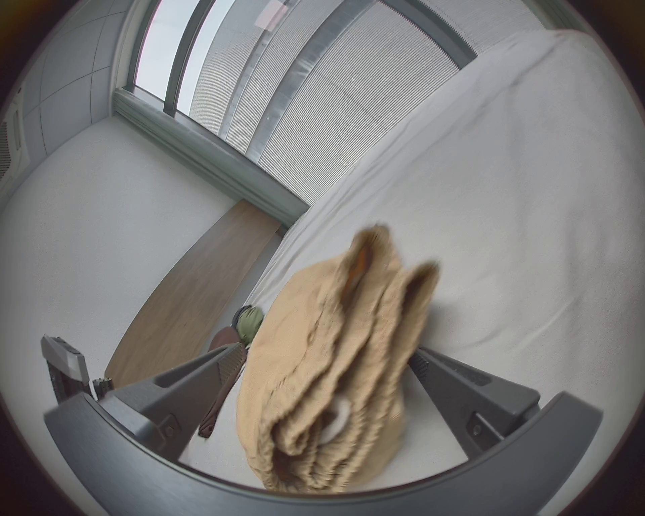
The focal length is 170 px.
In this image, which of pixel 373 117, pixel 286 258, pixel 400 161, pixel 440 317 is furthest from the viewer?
pixel 373 117

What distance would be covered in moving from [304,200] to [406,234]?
3.999 feet

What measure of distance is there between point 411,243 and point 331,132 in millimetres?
1055

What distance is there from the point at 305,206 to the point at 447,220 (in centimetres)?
122.4

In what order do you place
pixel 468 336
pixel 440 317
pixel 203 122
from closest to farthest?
pixel 468 336, pixel 440 317, pixel 203 122

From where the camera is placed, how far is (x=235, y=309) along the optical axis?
0.93 m

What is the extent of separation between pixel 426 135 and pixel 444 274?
1.167 feet

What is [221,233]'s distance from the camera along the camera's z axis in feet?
3.55

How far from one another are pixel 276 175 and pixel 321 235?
1009 mm

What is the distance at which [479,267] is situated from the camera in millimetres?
91

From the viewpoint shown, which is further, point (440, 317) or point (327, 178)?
point (327, 178)

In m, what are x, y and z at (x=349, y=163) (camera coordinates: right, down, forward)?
(0.172, -0.601, 1.014)

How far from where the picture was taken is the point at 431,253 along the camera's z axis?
0.446ft

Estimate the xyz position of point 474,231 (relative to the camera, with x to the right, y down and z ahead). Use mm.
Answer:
(118, -20, 107)

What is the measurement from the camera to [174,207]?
39.57 inches

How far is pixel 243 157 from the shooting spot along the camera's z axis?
1150mm

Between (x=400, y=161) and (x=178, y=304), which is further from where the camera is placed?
(x=178, y=304)

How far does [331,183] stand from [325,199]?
33.8 cm

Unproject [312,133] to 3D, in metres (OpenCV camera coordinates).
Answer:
(-0.057, -0.777, 0.946)

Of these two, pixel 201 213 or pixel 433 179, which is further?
pixel 201 213

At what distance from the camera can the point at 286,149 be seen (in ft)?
3.49

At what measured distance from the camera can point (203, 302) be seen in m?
0.84

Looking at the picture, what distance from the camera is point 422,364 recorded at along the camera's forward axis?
0.07 m
